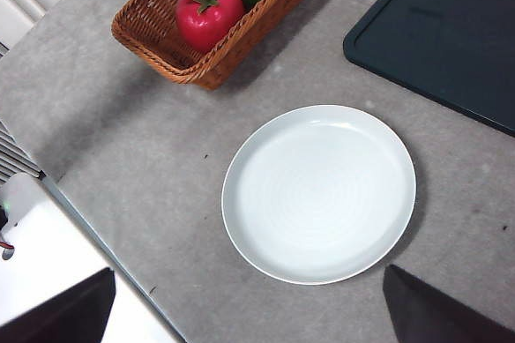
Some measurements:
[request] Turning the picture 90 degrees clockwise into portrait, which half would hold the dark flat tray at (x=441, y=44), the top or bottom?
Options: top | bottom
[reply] bottom
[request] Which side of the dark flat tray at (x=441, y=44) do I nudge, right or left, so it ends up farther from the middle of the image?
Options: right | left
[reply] left
